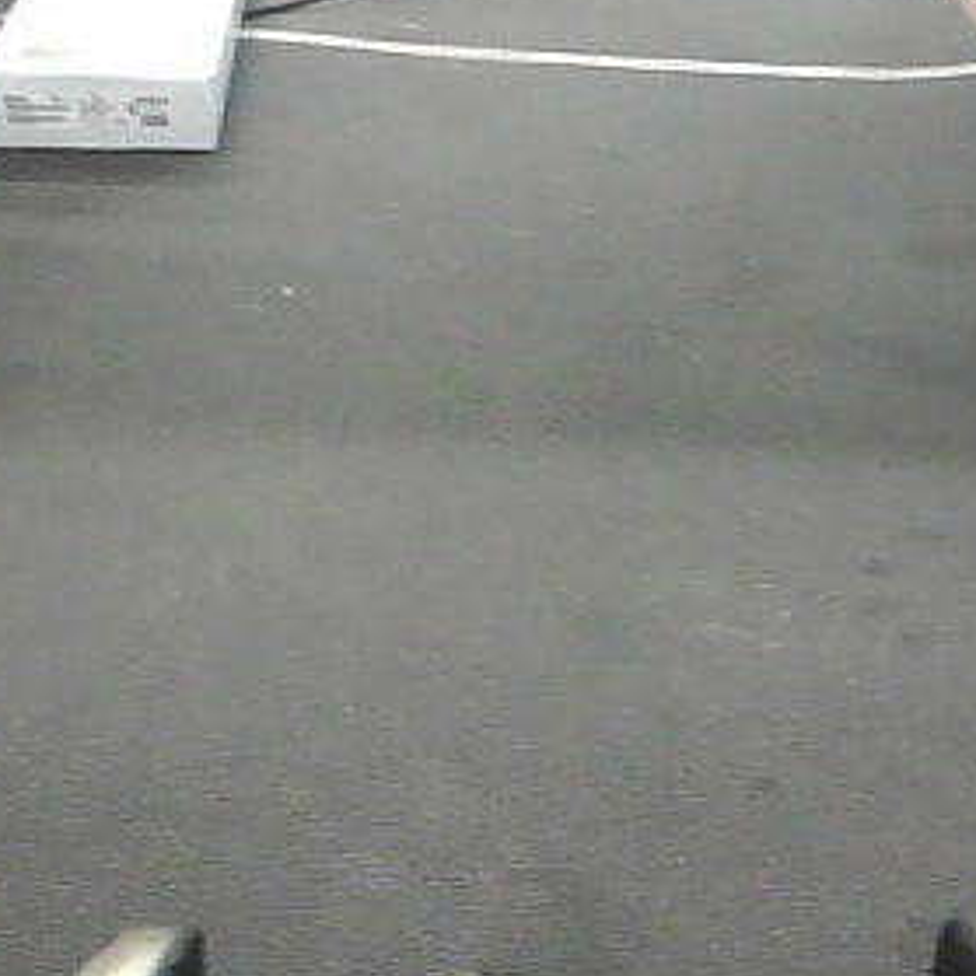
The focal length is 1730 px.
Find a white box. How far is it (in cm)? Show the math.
Location: (113, 54)
Opposite edges: (11, 13), (234, 22)
Size in the image = √((234 - 11)² + (22 - 13)²) = 223 px
Real size ≈ 14.1 cm
Depth = focal length · real size / size in the image = 1730 · 14.1 / 223 = 109.4 cm
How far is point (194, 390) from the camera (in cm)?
77.3
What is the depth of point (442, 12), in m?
1.353
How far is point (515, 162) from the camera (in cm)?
106.3
